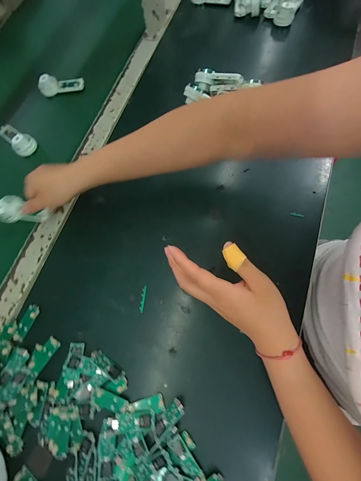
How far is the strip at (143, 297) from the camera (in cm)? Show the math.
Endpoints: (145, 285), (141, 313)
Actual span ~ 4.1 cm
Apparent span = sqrt((145 - 141)**2 + (313 - 285)**2) = 28 px
Focal length ~ 210 px
Depth = focal length * actual span / apparent span = 210 * 4.1 / 28 = 30.7 cm
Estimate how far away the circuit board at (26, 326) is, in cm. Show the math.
Endpoints: (36, 304), (14, 341)
Actual span ~ 6.4 cm
Apparent span = sqrt((36 - 14)**2 + (341 - 304)**2) = 43 px
Depth = focal length * actual span / apparent span = 210 * 6.4 / 43 = 31.3 cm
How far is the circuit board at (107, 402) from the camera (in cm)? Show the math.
Endpoints: (91, 396), (126, 410)
Actual span ~ 4.9 cm
Apparent span = sqrt((126 - 91)**2 + (410 - 396)**2) = 38 px
Depth = focal length * actual span / apparent span = 210 * 4.9 / 38 = 27.1 cm
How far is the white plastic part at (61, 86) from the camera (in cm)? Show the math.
Endpoints: (37, 83), (84, 89)
Actual span ~ 10.0 cm
Apparent span = sqrt((84 - 37)**2 + (89 - 83)**2) = 47 px
Depth = focal length * actual span / apparent span = 210 * 10.0 / 47 = 44.7 cm
